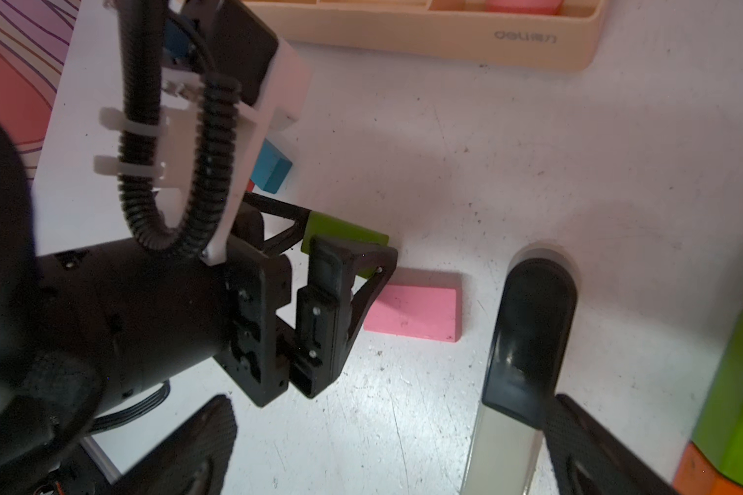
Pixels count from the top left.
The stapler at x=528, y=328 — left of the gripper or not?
No.
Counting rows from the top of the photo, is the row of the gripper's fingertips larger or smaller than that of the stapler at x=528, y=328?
Larger.
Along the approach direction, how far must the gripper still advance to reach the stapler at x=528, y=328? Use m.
0.040
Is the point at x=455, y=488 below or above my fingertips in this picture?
Below.
